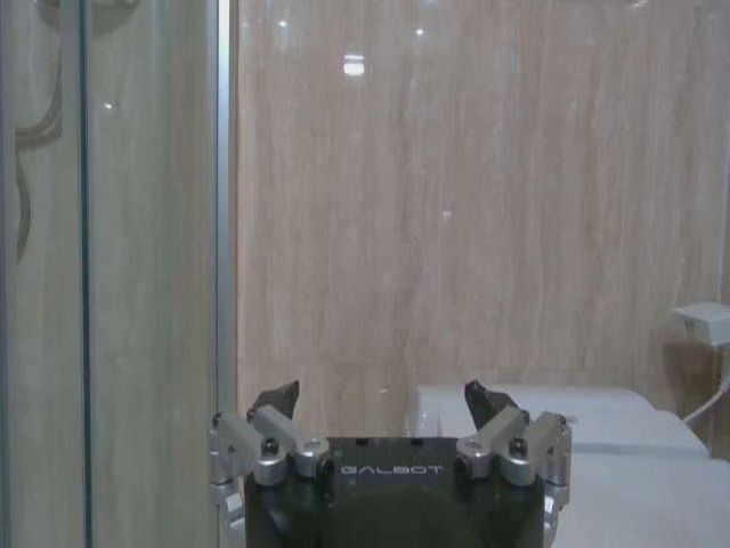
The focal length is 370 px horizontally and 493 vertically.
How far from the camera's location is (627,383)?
730 millimetres

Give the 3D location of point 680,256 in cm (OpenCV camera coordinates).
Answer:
(63.1, -3.8, 73.2)

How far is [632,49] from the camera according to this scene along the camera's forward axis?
0.750 m

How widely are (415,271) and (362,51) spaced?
1.169 feet

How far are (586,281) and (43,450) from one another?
1.096 meters

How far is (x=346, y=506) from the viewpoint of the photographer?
0.348 feet

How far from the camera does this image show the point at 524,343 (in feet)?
2.425

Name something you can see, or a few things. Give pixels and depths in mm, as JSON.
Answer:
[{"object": "silver knuckle blocks", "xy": [273, 445], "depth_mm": 118}]

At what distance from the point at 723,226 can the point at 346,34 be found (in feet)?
2.671

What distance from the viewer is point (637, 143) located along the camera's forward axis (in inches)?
29.27

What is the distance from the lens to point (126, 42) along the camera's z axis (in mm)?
723

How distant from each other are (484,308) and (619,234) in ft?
0.975

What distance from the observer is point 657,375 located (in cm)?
72.5

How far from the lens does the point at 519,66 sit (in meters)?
0.761

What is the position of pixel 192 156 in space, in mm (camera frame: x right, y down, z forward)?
(-336, -180, 712)
